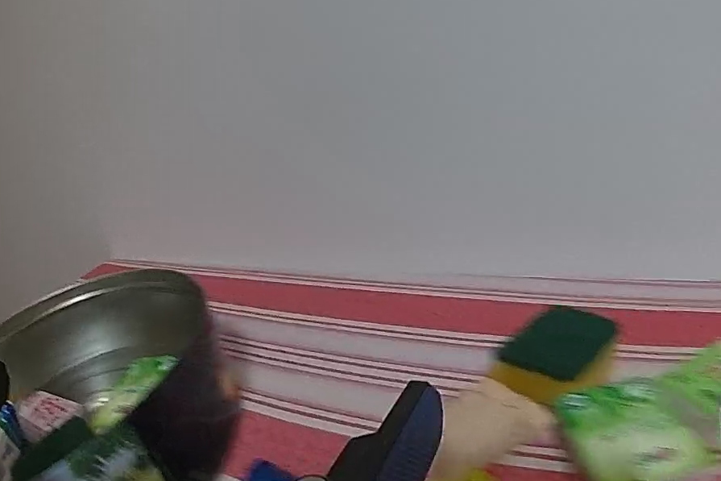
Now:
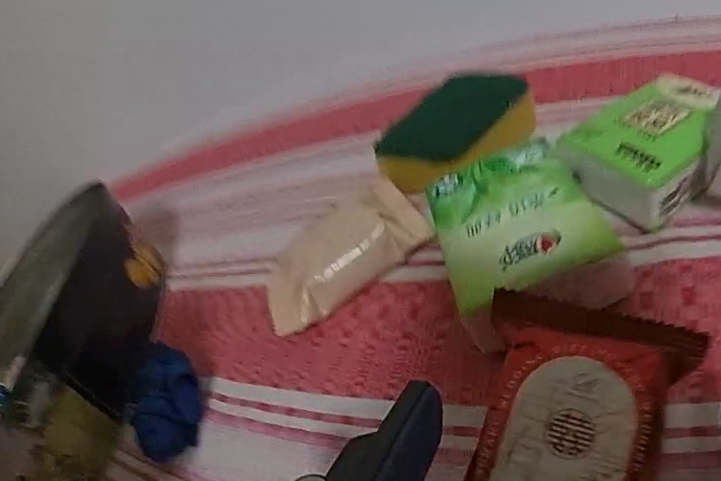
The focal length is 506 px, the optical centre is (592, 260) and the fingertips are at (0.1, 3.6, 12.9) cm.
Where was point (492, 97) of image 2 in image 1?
[594, 333]
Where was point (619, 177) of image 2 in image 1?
[704, 413]
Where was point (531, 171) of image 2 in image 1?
[643, 401]
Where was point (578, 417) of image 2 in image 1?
out of view
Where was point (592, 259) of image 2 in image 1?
[698, 468]
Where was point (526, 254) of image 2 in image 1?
[652, 460]
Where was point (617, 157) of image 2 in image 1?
[701, 398]
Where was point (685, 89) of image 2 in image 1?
out of view
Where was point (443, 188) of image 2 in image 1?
[572, 403]
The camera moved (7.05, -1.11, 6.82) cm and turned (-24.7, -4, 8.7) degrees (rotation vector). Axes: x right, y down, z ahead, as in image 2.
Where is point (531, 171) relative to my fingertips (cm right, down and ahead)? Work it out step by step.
Same point in image 1: (643, 401)
Lens distortion: small
Without the rotation = (643, 401) rotated by (24.7, 4, -8.7) degrees = (682, 168)
Parallax in x = 682 - 531 = 151 px
Pixels from centre = 682 - 592 = 90 px
Depth = (focal length × move right - pixels from centre × move ahead) / parallax = (506 × 7.05 - 90 × 6.82) / 151 = (3567.3 - 613.8) / 151 = 2953.5 / 151 = 19.6 cm
Right of the camera = (x - centre x) × depth / focal length = (531 - 592) × 19.6 / 506 = -2.4 cm
Down from the camera = (y - centre y) × depth / focal length = (171 - 260) × 19.6 / 506 = -3.4 cm
Offset = (right, down, depth) - fingertips = (-2.4, -3.4, 19.6) - (0.1, 3.6, 12.9) = (-2.5, -7.0, 6.7) cm
Would closing now pinch that exact spot? no
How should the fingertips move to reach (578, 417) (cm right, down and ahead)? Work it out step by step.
Same point in image 1: out of view, so can't triangulate
Depth by eye ≈ 12.3 cm
Right of the camera ≈ -0.3 cm
Down from the camera ≈ 4.0 cm
Offset = (right, down, depth) - fingertips = (-0.3, 4.0, 12.3) - (0.1, 3.6, 12.9) = (-0.4, 0.4, -0.6) cm
Would closing now pinch that exact spot? yes
